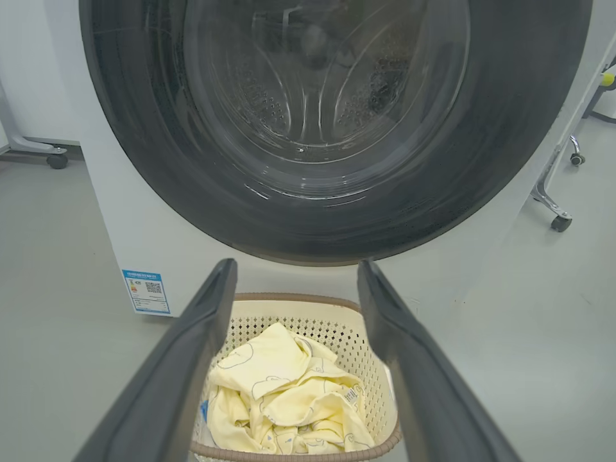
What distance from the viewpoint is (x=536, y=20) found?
0.265 meters

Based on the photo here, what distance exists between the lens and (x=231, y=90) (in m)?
0.362

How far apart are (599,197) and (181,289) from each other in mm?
1592

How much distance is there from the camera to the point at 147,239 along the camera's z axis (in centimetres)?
45.6

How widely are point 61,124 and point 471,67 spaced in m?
1.176

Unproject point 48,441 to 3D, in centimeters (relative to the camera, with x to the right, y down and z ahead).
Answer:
(-35.6, 29.0, 40.6)

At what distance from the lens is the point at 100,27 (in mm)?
275

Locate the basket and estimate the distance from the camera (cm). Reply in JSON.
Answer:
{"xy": [308, 315], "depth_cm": 50.7}

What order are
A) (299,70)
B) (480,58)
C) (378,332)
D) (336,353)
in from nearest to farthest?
(378,332)
(480,58)
(299,70)
(336,353)

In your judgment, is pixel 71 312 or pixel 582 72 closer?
pixel 582 72

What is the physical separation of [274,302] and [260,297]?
0.024m

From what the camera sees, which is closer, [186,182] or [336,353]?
[186,182]

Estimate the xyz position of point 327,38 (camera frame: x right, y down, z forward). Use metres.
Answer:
(0.021, -0.212, 0.340)

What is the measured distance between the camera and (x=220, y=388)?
44.0 centimetres

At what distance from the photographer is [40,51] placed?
0.828 meters

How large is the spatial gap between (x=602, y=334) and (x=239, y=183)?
32.90 inches

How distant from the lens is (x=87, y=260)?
0.687 metres

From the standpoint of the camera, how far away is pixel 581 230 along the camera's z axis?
1042 millimetres
